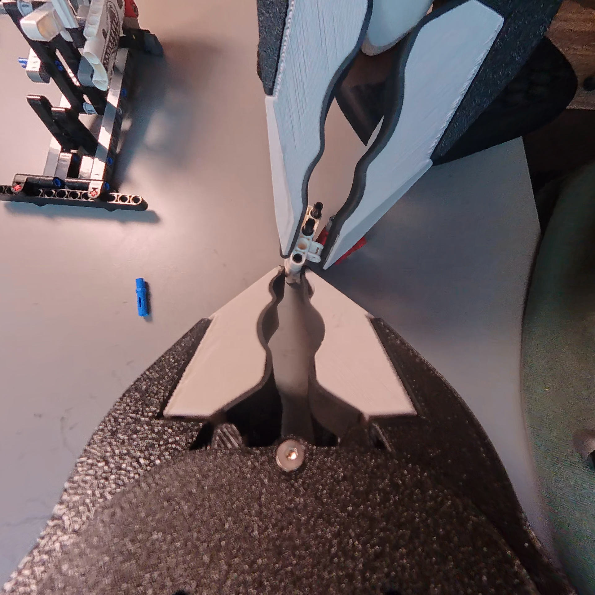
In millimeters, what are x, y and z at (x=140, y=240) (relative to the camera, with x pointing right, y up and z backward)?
(-105, 38, -167)

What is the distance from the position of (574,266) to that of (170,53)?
33.7 cm

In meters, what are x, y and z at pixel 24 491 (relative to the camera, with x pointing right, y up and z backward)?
(-0.138, -0.098, -0.126)

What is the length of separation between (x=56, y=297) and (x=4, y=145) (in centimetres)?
13.4

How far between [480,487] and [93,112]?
284mm

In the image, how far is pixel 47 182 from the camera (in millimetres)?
161

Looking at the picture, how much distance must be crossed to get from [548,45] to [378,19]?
0.21 metres

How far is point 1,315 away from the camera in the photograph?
0.15 metres

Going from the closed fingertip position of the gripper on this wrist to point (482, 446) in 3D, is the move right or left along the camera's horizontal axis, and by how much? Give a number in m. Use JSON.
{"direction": "right", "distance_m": 0.043}

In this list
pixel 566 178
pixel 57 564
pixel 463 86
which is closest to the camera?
pixel 57 564

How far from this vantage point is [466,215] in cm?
17.8

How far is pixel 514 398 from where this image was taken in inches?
5.69

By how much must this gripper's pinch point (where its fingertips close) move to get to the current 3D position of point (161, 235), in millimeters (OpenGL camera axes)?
(-92, 28, -16)

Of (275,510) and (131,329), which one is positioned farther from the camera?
(131,329)

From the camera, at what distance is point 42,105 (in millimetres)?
150

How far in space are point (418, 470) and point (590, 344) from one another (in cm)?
14.0

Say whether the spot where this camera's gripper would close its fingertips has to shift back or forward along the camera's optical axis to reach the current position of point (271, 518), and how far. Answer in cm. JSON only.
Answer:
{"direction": "back", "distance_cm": 10.9}

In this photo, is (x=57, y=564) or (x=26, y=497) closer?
(x=57, y=564)

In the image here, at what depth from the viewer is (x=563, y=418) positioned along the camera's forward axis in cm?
12.7

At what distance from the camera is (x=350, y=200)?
112 millimetres

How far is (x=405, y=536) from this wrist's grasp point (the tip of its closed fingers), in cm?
12.5

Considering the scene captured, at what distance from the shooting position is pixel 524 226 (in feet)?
0.58

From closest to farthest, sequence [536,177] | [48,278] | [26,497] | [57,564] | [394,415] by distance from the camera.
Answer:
1. [57,564]
2. [394,415]
3. [26,497]
4. [48,278]
5. [536,177]

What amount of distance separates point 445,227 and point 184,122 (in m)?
0.21

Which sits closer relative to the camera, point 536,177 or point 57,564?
point 57,564

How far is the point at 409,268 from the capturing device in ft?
0.54

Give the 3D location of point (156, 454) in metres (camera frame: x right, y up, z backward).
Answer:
(-0.031, -0.035, -0.056)
